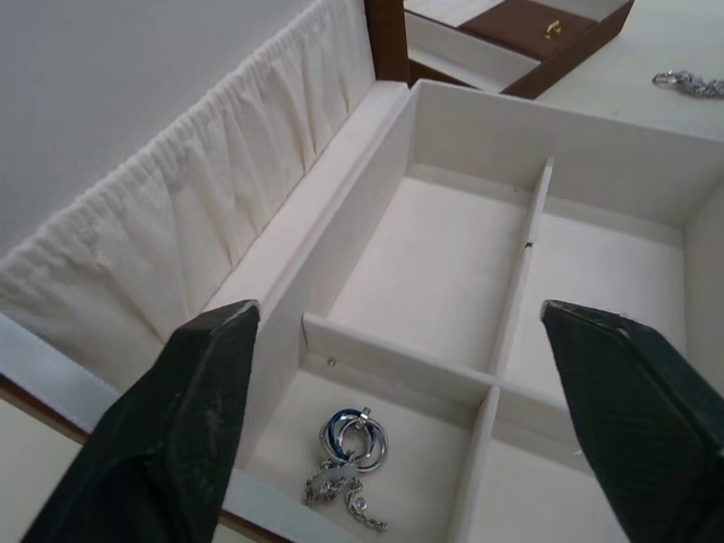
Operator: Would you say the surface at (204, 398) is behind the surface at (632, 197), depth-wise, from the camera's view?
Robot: No.
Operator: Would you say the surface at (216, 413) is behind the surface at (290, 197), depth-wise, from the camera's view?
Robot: No.
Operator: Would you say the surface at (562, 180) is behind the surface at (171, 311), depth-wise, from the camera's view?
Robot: Yes.
